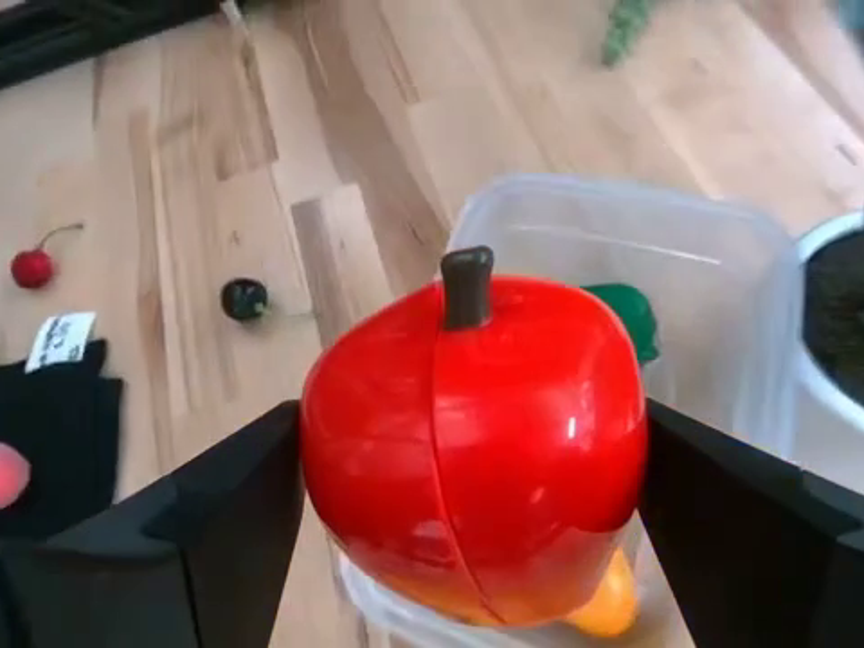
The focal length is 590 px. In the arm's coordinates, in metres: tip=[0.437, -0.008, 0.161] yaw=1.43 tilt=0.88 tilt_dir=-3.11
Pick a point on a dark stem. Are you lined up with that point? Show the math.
Dark stem: at (468, 263)
Spot straight below the gripper: (475, 424)
Gap right in the picture ≈ 0.003 m
Gap up in the picture ≈ 0.013 m
Picture right, in the arm's axes = (cos(yaw), sin(yaw)) = (cos(1.43), sin(1.43)) = (0.140, 0.990)
Picture up, in the arm's axes = (-sin(yaw), cos(yaw)) = (-0.990, 0.140)
Move = gap right * picture right + gap up * picture up = 0.003 * (0.140, 0.990) + 0.013 * (-0.990, 0.140) = (-0.012, 0.005) m
New position = tip + move = (0.437, -0.008) + (-0.012, 0.005) = (0.425, -0.003) m
Distance to move = sqrt((-0.012)^2 + 0.005^2) = 0.013 m
Lined up (within 0.02 m)? 0.013 < 0.02, so yes
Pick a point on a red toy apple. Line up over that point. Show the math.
Red toy apple: at (476, 420)
Spot straight below the gripper: (475, 424)
Gap right in the picture ≈ 0.002 m
Gap up in the picture ≈ -0.009 m
Picture right, in the arm's axes = (cos(yaw), sin(yaw)) = (cos(1.43), sin(1.43)) = (0.140, 0.990)
Picture up, in the arm's axes = (-sin(yaw), cos(yaw)) = (-0.990, 0.140)
Move = gap right * picture right + gap up * picture up = 0.002 * (0.140, 0.990) + (-0.009) * (-0.990, 0.140) = (0.009, 0.001) m
New position = tip + move = (0.437, -0.008) + (0.009, 0.001) = (0.446, -0.007) m
Distance to move = sqrt(0.009^2 + 0.001^2) = 0.009 m
Lined up to begin with (within 0.02 m)? 0.009 < 0.02, so yes
